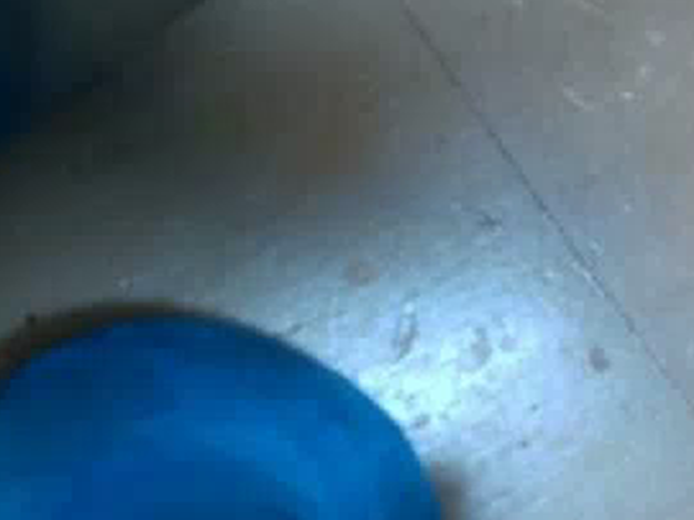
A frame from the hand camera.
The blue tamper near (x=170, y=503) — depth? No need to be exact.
12 cm
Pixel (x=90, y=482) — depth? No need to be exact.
12 cm
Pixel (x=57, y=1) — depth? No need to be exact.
11 cm
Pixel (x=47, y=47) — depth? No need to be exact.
12 cm
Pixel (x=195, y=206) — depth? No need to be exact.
15 cm
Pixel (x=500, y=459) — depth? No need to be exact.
15 cm
